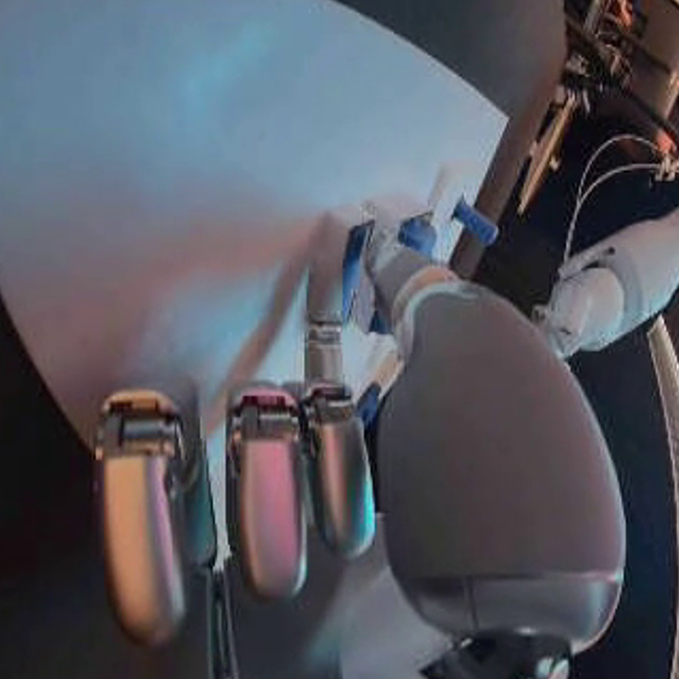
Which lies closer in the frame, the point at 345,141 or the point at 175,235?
the point at 175,235

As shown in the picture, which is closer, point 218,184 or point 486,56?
point 218,184

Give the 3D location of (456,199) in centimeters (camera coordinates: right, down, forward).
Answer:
(10.7, -10.6, 24.2)

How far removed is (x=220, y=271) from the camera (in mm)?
93

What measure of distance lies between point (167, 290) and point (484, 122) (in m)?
0.26

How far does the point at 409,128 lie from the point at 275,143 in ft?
0.27

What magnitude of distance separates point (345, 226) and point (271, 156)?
4.3cm

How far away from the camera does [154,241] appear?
0.07m

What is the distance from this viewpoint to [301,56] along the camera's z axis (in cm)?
7.1

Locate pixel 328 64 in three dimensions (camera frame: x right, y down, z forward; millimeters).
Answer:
(-5, -72, 79)

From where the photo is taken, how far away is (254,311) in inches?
4.56

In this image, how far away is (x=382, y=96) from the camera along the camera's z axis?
4.13 inches

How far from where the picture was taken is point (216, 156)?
2.79 inches

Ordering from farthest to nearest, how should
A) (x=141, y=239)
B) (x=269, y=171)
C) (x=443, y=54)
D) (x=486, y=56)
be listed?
(x=486, y=56) → (x=443, y=54) → (x=269, y=171) → (x=141, y=239)

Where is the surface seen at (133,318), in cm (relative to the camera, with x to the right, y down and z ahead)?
(-6.1, -0.5, 7.4)

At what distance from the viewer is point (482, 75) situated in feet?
0.53

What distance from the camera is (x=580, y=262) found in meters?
0.31

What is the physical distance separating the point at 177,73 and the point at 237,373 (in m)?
0.10

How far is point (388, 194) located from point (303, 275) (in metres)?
0.06

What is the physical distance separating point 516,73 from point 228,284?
1.054ft

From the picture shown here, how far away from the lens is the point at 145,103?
4.9cm

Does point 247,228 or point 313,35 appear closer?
point 313,35

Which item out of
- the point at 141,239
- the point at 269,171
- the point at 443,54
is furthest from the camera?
the point at 443,54
